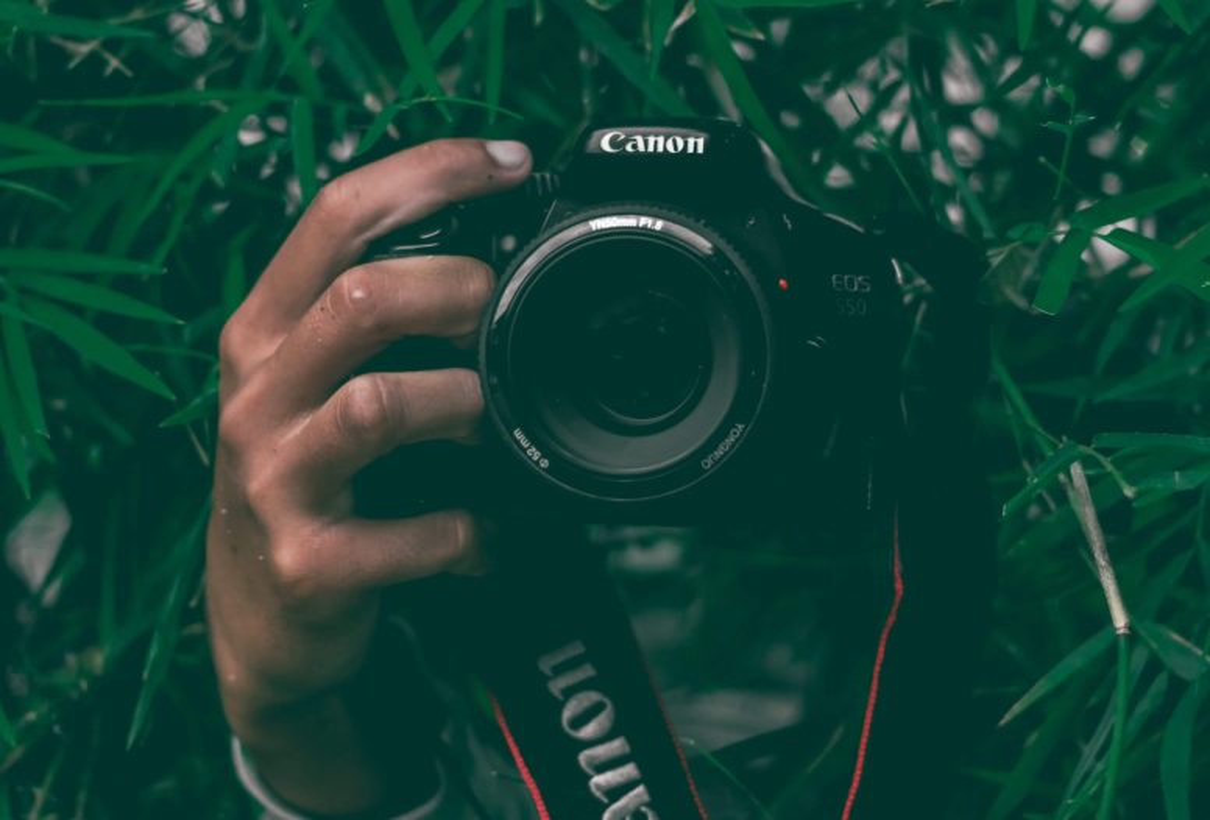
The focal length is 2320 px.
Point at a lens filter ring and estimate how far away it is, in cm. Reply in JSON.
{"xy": [627, 354], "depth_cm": 55.8}
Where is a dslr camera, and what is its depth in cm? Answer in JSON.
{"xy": [665, 340], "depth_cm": 55.6}
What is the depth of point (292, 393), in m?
0.55
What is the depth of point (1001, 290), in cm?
59.6
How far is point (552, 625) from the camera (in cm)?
59.5
